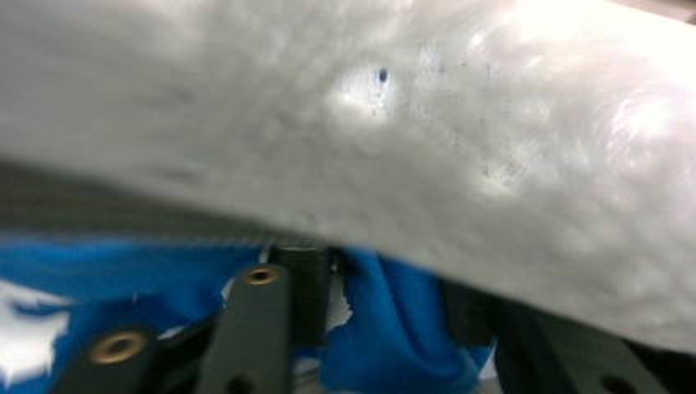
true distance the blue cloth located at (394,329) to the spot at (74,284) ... 81 mm
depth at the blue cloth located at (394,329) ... 84 mm
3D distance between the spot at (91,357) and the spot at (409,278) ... 66 mm
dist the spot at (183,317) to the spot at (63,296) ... 29 mm
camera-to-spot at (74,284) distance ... 90 mm
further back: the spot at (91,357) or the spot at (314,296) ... The spot at (314,296)
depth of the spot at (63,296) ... 89 mm
